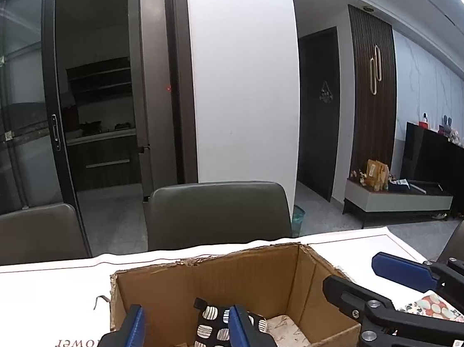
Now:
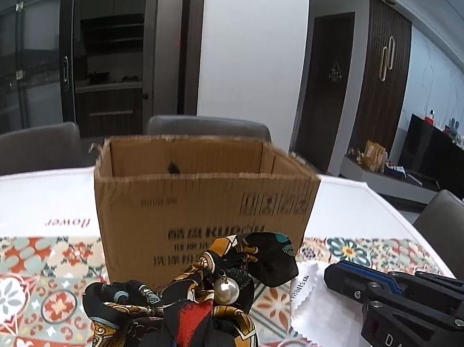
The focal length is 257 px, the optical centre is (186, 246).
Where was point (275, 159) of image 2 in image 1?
[315, 268]
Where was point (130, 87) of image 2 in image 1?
[124, 135]
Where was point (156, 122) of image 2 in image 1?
[161, 196]
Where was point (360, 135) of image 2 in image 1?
[359, 154]
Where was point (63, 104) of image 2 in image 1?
[56, 163]
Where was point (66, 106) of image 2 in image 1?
[60, 166]
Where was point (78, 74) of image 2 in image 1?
[69, 125]
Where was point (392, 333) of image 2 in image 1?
on the gripper
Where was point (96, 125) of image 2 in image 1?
[93, 177]
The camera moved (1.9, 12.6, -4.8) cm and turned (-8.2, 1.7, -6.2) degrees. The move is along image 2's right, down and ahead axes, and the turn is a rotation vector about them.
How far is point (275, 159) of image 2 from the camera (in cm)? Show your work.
Same point in image 1: (315, 268)
Lens distortion: too large to triangulate
Depth ≈ 33.2 cm
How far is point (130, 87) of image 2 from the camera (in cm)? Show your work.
Same point in image 1: (124, 135)
Lens distortion: too large to triangulate
Depth ≈ 268.9 cm
